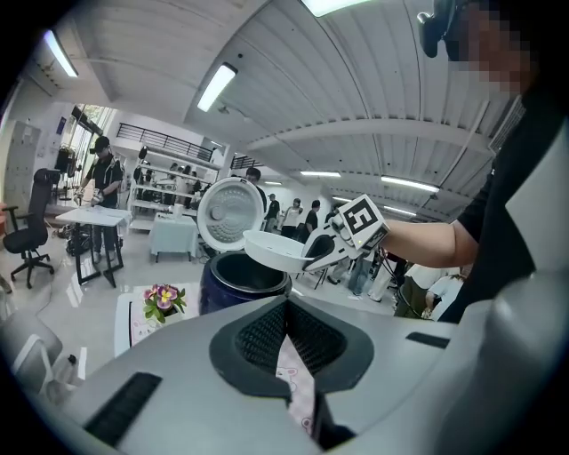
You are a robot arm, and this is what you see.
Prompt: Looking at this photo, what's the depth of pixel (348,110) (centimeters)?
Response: around 147.5 centimeters

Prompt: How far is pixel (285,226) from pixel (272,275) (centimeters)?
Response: around 305.1 centimeters

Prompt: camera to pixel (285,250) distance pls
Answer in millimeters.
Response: around 408 millimeters

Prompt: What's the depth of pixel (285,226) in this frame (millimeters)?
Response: around 3510 millimeters

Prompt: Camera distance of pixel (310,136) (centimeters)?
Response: around 222.7 centimeters

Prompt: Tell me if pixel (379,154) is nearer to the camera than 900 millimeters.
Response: no

